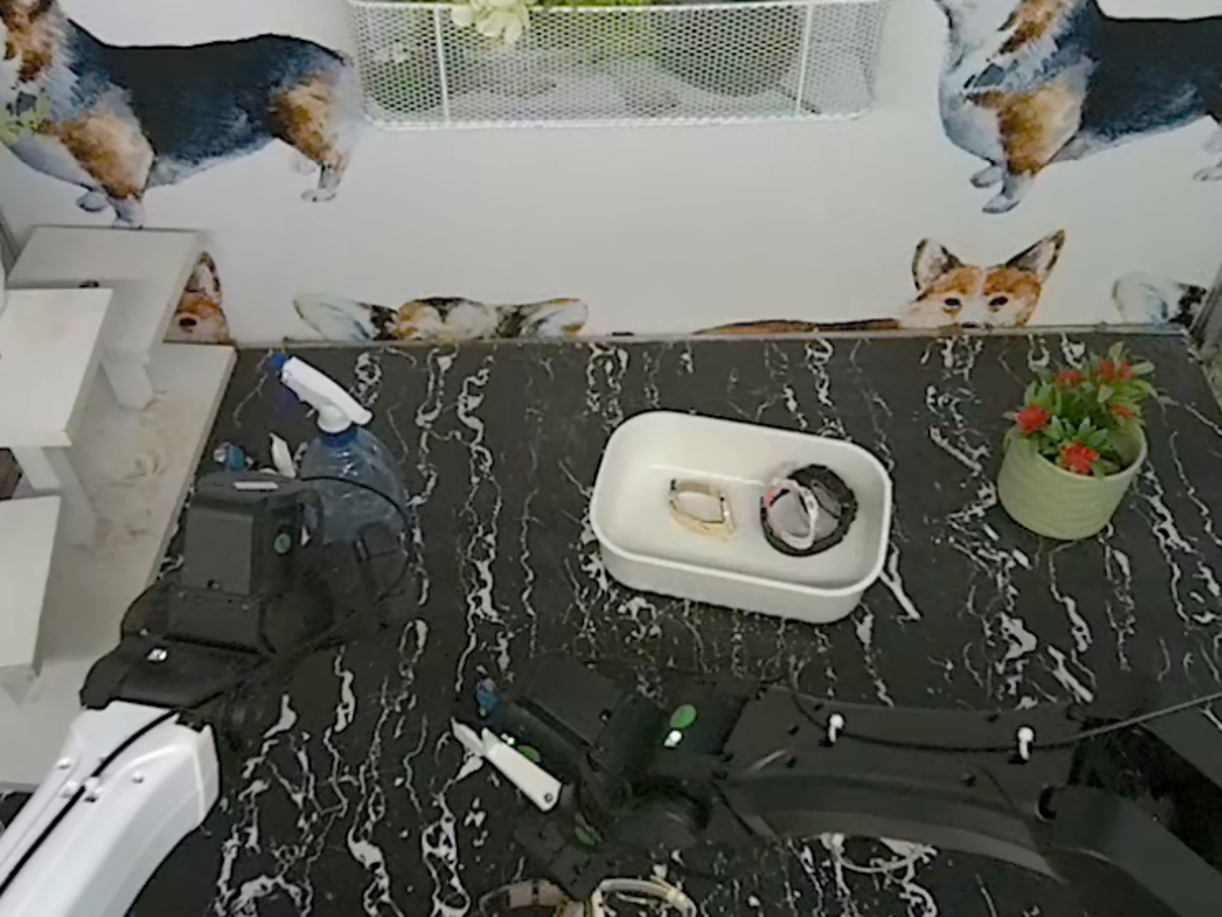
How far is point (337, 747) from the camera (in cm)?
96.6
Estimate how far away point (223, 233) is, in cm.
118.3
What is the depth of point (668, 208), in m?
1.151
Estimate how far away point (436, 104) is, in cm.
91.8
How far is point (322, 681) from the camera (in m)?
1.005
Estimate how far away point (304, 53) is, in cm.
102.9
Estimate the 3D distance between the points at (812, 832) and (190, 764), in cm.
29.8
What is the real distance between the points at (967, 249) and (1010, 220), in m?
0.052
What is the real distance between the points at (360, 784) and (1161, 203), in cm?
89.8
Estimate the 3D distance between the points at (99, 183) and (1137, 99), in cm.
93.4
